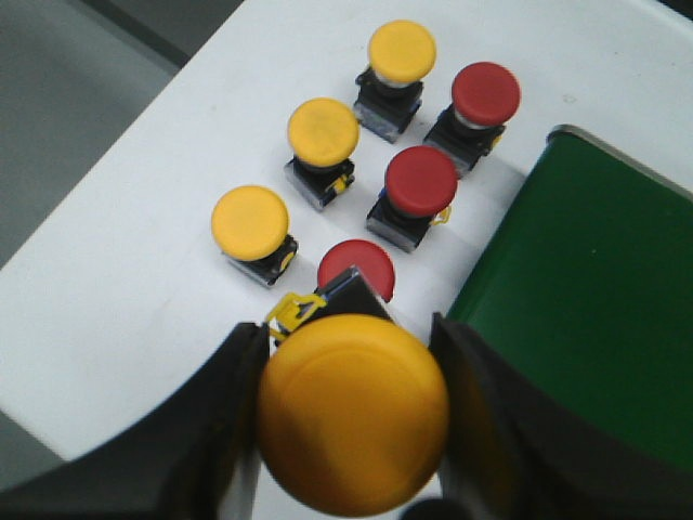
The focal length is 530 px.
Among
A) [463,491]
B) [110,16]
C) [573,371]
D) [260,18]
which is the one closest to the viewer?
[463,491]

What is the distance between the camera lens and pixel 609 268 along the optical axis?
273 millimetres

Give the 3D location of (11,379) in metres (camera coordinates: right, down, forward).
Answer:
(-0.192, 0.082, 0.306)

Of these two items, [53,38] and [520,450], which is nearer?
[520,450]

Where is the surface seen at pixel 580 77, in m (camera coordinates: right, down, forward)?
(0.168, -0.114, 0.384)

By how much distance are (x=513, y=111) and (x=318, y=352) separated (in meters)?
0.229

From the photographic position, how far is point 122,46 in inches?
46.68

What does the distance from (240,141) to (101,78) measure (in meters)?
0.975

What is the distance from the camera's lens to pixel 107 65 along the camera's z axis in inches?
46.19

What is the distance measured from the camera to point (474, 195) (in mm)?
353

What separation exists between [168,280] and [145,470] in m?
0.277

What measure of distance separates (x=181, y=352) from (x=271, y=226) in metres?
0.110

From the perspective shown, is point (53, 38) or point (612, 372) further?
point (53, 38)

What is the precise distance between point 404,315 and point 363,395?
23.1 centimetres

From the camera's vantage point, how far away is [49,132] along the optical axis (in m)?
1.125

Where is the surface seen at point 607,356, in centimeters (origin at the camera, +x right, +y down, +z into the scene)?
(12.6, 5.9, 26.0)

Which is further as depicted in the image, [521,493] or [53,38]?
[53,38]

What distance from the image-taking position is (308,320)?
13.8 centimetres

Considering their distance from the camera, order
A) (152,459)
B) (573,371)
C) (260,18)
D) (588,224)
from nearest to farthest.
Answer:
(152,459), (573,371), (588,224), (260,18)

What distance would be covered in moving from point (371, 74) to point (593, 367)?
20.2cm

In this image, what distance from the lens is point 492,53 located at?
0.386 m

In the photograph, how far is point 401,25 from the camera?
29.7 centimetres

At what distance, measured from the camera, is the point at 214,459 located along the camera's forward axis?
75mm
